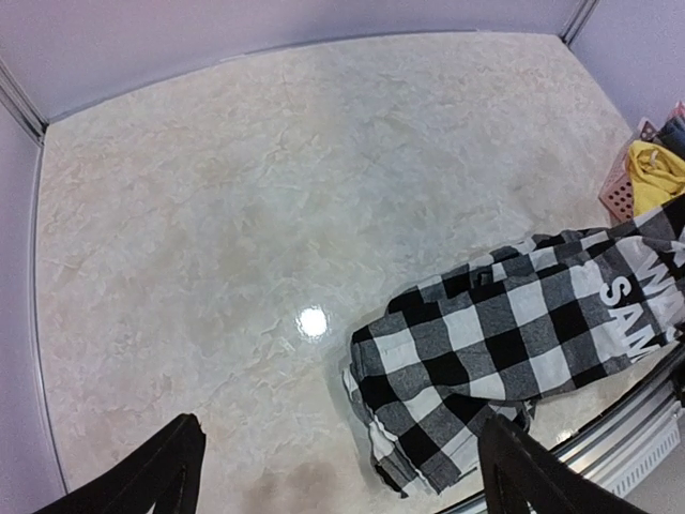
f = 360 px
How far is point (461, 247) from me, looking through this camera? Answer in a sentence. Answer: From the viewpoint of this photo, point (461, 247) is 44.1 cm away.
Does point (264, 326) fall at a range of less than 90 cm from the camera? Reply YES or NO. Answer: YES.
Point (534, 337) — depth? Answer in a sentence. Answer: From the lens, point (534, 337) is about 32.4 cm away.
Give the depth of point (80, 110) relative to the camera. Answer in a sentence. Answer: Point (80, 110) lies at roughly 48.7 cm from the camera.
How much distance separates the camera from point (46, 237)? Answer in a sentence. Answer: Measured from the camera, point (46, 237) is 40.3 cm away.
i need the depth for point (181, 488)
Answer in a sentence. Answer: Along the camera's viewing axis, point (181, 488) is 7.8 cm out.
Find the real distance, not the image one, between point (264, 326) and point (181, 488). Answer in a sentence. Answer: A straight line from point (264, 326) to point (181, 488) would be 31.4 cm long.
